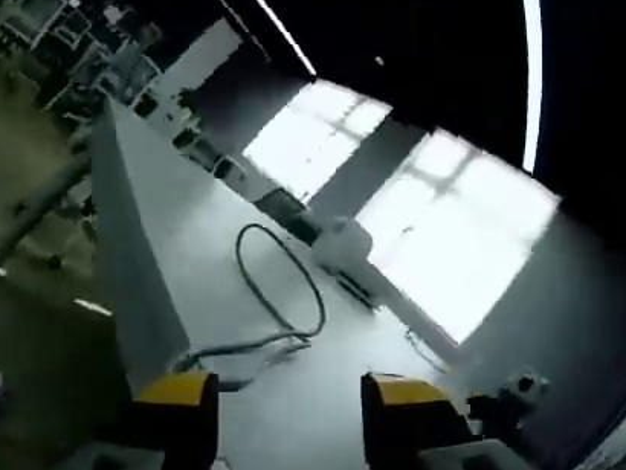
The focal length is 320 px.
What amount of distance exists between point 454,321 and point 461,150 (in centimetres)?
181.0

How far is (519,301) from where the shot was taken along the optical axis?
231.9 cm

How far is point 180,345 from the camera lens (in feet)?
0.62

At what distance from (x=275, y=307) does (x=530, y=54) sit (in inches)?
97.02

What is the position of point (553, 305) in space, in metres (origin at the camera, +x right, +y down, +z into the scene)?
(2.082, 0.616, 2.140)

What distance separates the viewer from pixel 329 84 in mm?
4648

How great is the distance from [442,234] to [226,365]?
3027mm

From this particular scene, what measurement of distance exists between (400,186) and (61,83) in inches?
143.84

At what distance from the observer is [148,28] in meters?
3.93

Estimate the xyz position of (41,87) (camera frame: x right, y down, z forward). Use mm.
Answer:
(-2532, -1396, 1972)

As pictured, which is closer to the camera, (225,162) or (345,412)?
(345,412)

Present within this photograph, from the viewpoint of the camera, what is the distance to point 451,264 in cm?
276.6

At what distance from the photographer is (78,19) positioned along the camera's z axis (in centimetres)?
258.1

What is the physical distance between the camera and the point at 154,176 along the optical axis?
44.8cm

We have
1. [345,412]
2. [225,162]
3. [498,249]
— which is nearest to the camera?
[345,412]

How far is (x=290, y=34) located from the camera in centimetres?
382.1

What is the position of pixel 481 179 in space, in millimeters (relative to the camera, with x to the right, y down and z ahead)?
(1734, -551, 2927)

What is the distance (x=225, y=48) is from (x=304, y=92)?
1.70m

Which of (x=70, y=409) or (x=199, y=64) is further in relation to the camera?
(x=199, y=64)

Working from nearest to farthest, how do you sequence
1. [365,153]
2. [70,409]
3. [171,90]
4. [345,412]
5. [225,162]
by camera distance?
1. [345,412]
2. [70,409]
3. [225,162]
4. [365,153]
5. [171,90]

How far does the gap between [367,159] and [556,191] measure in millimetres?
2199

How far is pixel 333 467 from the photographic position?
0.585 feet

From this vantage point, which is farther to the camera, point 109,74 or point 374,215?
point 374,215
